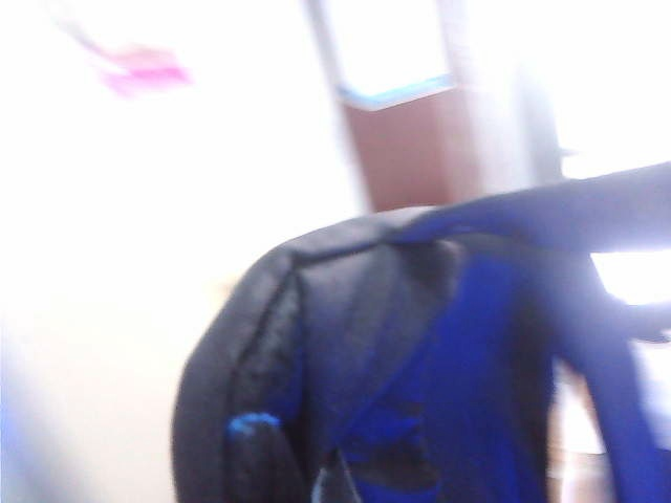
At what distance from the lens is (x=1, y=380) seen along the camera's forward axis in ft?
2.077
